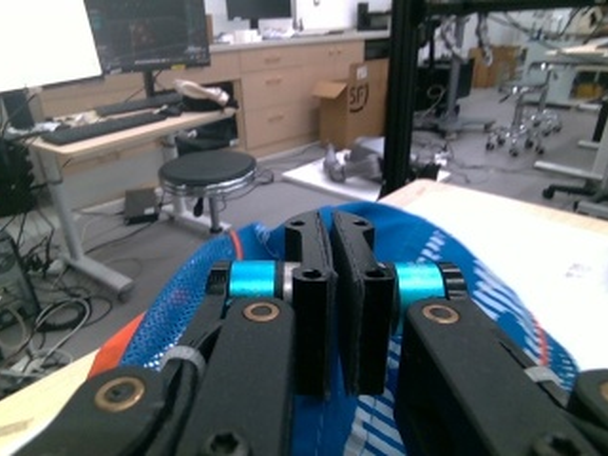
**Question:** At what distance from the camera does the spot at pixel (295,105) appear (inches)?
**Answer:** Estimated at 134.1 in.

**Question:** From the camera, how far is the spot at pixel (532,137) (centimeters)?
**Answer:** Somewhere near 345.3 cm.

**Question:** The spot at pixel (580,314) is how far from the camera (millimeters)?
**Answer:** Roughly 511 mm from the viewpoint.

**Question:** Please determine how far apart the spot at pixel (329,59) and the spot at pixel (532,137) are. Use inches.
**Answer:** ~70.6 in

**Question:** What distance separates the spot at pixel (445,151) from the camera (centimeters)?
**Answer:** It's roughly 328.9 cm from the lens.

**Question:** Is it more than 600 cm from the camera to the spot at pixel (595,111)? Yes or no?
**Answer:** no

